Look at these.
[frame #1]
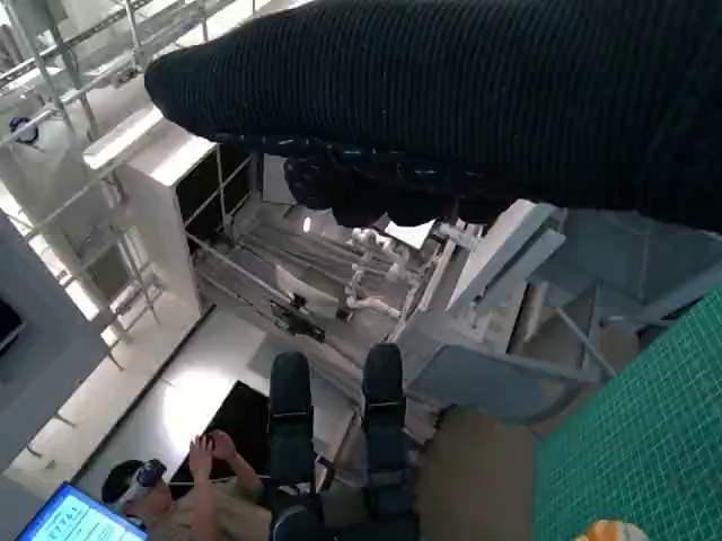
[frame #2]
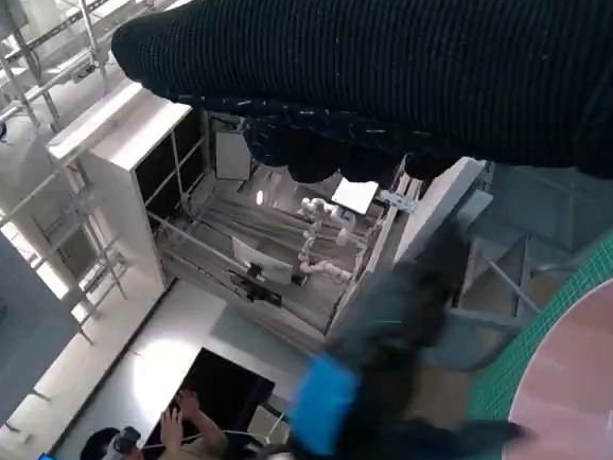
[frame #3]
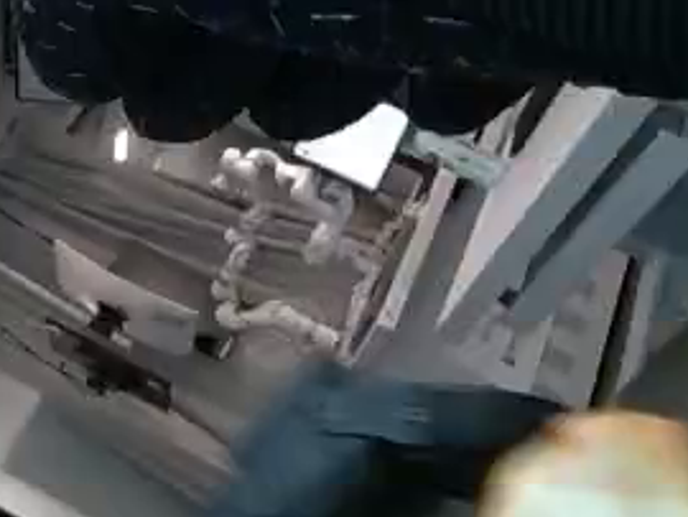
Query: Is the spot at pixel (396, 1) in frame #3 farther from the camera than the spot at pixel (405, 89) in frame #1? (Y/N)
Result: Y
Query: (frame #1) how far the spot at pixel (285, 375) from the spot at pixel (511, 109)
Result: 15 centimeters
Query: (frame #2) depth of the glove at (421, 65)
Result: 6 centimeters
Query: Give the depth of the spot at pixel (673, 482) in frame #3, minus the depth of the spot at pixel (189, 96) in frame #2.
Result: 9 centimeters
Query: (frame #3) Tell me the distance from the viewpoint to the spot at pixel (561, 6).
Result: 9 centimeters
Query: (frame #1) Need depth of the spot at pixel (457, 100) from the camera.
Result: 6 centimeters
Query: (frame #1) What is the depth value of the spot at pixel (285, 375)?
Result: 18 centimeters
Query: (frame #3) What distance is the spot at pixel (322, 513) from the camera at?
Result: 19 centimeters
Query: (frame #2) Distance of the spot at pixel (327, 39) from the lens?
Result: 7 centimeters
